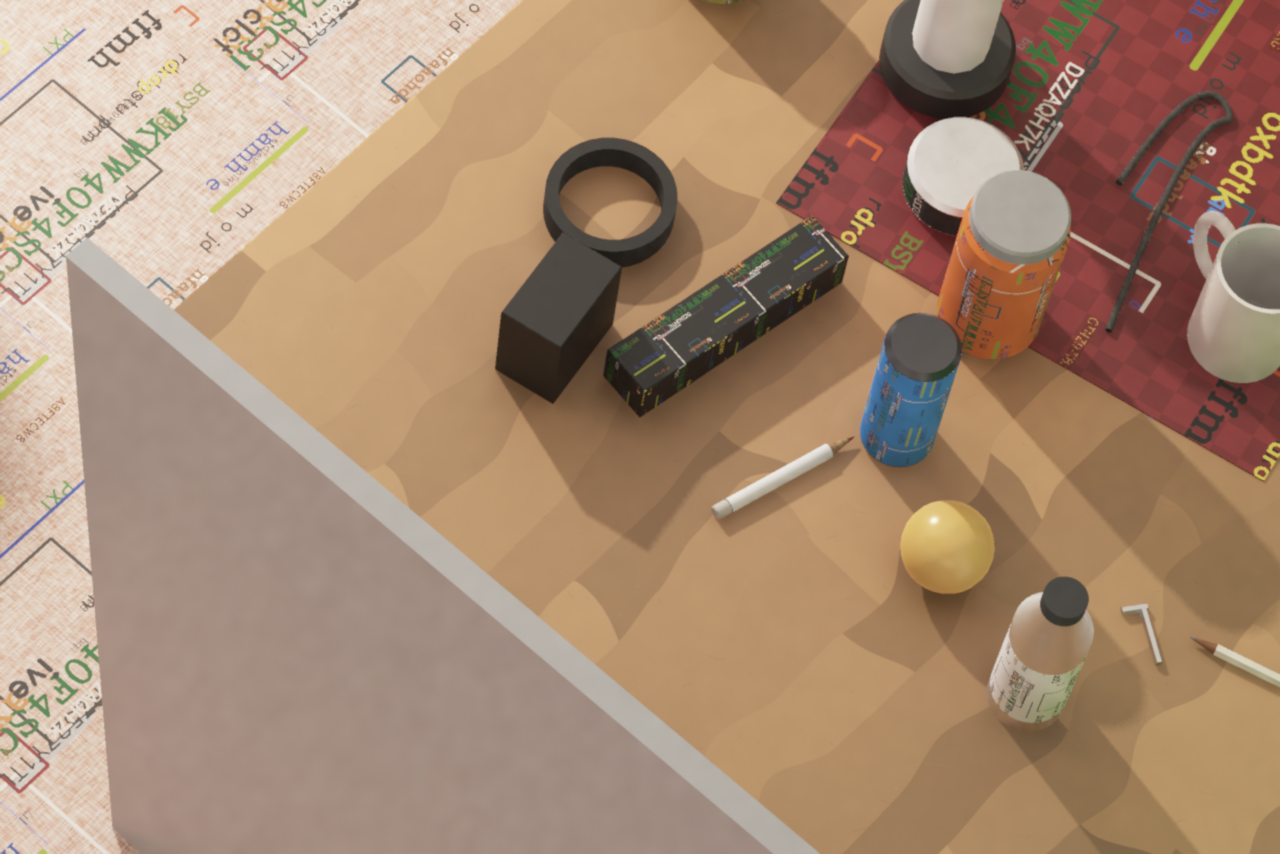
> Work out how far the pen near [777, 478] is from the camera's viewpoint. (in meters) No need to be exact.
2.8
> Camera-to-jar near [1005, 263] range, in meters? No need to be exact.
2.8
> The can near [954, 168] vs the surface at [8, 73], which is nearer the lens?
can near [954, 168]
